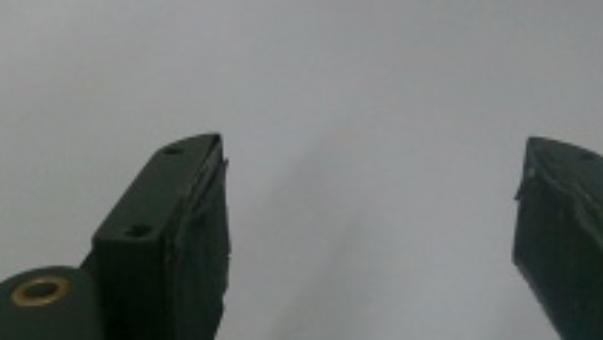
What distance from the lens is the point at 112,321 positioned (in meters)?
0.08

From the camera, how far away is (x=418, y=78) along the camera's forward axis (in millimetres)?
198

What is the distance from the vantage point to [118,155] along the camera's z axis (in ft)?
0.58

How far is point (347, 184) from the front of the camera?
0.18 meters

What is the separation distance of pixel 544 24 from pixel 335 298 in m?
0.12

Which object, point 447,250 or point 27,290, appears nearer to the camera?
point 27,290

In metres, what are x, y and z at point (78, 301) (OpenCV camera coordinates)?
(-0.026, 0.016, 0.074)

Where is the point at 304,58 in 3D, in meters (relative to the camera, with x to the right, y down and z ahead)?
(0.001, -0.035, 0.196)

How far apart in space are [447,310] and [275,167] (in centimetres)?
6.2

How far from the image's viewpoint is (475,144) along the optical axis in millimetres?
190

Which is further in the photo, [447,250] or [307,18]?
[307,18]

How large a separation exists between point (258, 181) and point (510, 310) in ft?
0.26

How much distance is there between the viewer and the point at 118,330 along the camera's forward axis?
78 mm

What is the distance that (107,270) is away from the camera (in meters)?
0.08

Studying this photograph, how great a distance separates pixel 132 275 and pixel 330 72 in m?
0.13

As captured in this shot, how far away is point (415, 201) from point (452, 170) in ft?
0.05

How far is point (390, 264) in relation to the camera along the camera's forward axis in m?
0.17

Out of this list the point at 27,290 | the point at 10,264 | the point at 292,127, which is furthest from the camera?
the point at 292,127

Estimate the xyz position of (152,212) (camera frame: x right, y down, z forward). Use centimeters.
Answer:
(-1.9, 0.6, 8.2)

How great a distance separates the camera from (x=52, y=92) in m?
0.18

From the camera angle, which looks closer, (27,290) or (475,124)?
(27,290)

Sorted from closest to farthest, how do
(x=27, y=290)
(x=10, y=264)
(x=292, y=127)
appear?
(x=27, y=290)
(x=10, y=264)
(x=292, y=127)
